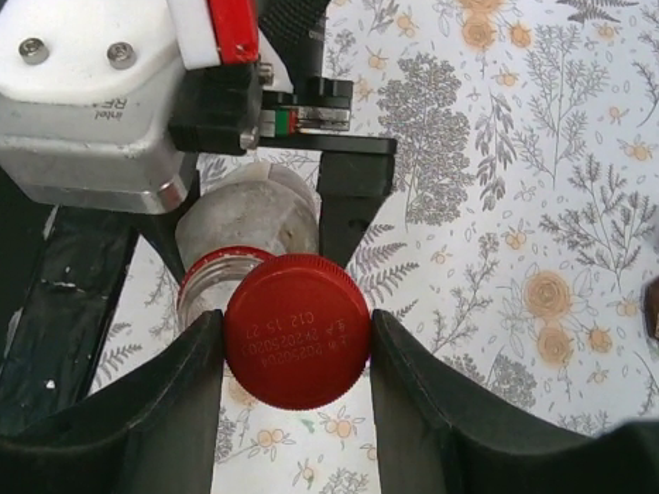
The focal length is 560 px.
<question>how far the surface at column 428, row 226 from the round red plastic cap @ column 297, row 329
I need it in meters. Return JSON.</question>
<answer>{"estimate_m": 0.338}</answer>
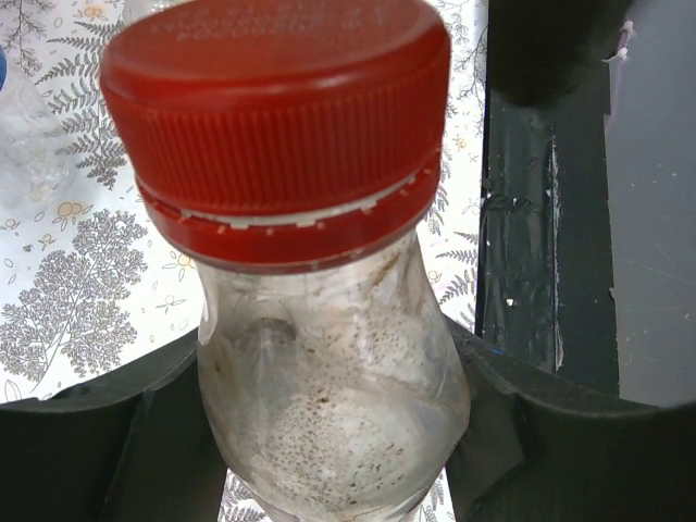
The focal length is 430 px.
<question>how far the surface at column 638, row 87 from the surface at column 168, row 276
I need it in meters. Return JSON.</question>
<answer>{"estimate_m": 0.492}</answer>
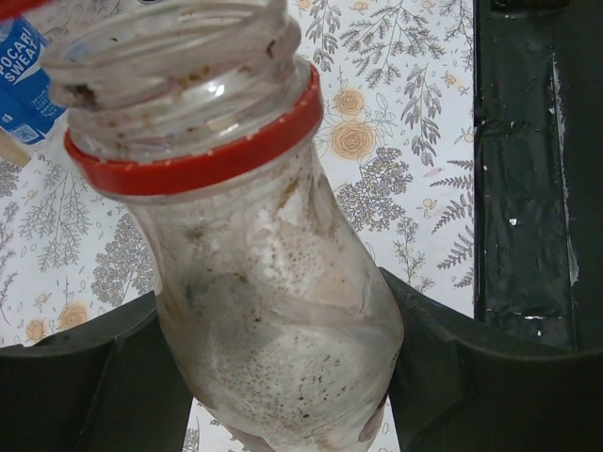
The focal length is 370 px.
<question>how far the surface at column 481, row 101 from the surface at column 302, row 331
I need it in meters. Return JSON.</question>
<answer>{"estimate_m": 0.343}</answer>
